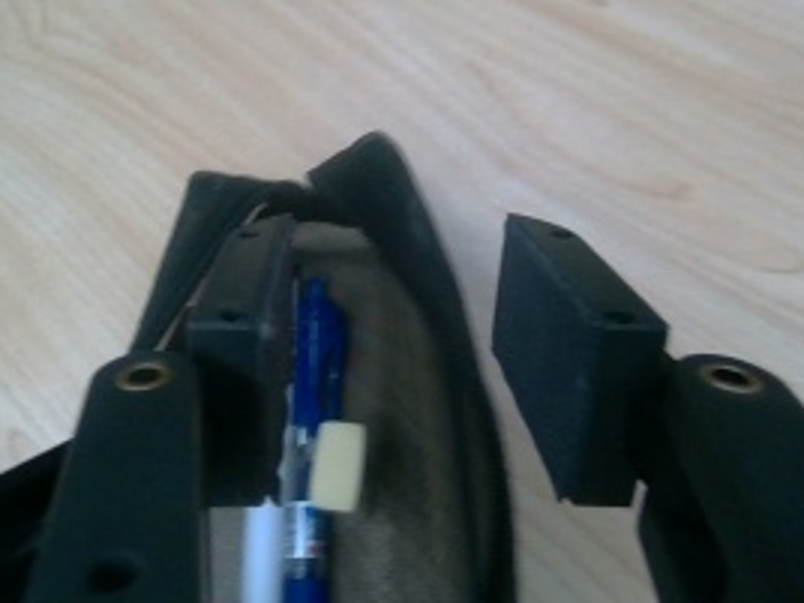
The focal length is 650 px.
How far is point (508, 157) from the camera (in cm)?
24.6
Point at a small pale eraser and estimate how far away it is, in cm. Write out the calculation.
Position in the image: (337, 466)
Endpoints: (333, 511), (343, 422)
Apparent size = sqrt((343 - 333)^2 + (511 - 422)^2) = 90 px
True size: about 2.4 cm
Distance from the camera = focal length * true size / apparent size = 650 * 2.4 / 90 = 17.3 cm
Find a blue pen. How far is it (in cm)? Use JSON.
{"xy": [313, 379], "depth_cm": 20.8}
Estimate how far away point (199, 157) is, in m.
0.275
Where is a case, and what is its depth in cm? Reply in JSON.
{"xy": [403, 334], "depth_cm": 22.1}
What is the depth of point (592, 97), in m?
0.251
